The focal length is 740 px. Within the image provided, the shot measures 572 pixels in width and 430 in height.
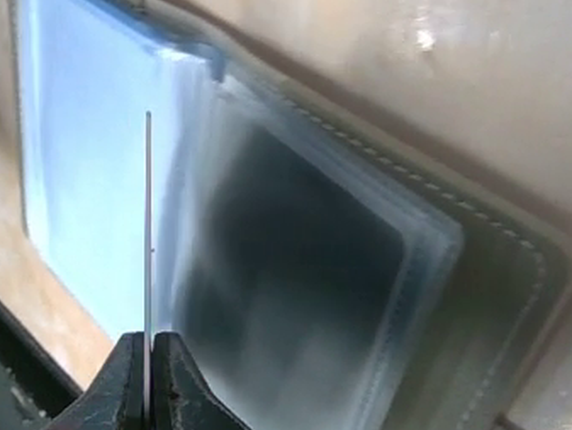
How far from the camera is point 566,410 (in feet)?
0.408

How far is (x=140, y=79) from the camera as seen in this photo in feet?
0.525

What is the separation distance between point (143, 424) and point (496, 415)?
0.214ft

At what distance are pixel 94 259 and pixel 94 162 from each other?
0.108 ft

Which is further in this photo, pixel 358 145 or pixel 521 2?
pixel 358 145

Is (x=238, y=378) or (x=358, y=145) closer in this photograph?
(x=358, y=145)

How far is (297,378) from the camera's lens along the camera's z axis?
154 mm

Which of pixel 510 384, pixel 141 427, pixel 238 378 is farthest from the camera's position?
pixel 238 378

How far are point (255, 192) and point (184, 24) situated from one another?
41 mm

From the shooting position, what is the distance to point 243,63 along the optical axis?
0.148 meters

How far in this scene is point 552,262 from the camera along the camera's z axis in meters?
0.115

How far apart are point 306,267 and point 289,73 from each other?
0.037m

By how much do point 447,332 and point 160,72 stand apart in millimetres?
78

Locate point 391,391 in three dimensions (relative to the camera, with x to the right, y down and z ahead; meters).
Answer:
(0.019, 0.032, 0.137)

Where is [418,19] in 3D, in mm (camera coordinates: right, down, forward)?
(20, -30, 120)

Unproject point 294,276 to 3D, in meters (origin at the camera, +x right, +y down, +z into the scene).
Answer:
(0.001, 0.012, 0.147)

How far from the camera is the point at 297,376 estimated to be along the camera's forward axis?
15.4 cm

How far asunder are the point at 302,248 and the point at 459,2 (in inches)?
2.04

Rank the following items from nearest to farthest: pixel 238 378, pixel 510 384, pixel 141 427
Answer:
pixel 141 427
pixel 510 384
pixel 238 378

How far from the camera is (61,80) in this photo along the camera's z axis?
18.4 cm

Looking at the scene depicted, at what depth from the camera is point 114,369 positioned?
115mm

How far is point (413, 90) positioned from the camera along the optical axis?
0.411 feet

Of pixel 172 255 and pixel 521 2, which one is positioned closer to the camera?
pixel 521 2
